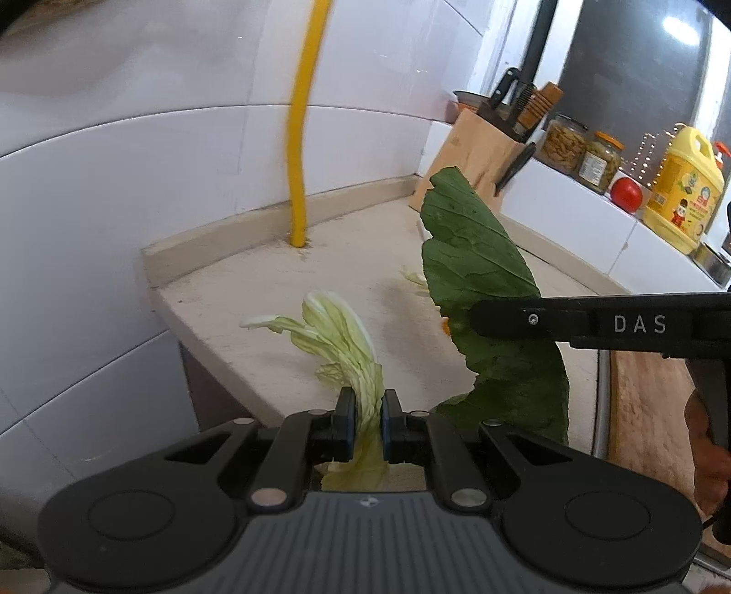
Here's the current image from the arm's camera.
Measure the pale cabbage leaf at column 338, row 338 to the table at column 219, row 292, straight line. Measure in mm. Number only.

199

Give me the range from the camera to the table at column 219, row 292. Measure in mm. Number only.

313

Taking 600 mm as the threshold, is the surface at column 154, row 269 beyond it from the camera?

No

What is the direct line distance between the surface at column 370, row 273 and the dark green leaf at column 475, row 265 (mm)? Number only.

228

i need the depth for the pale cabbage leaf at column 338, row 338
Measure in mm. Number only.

168

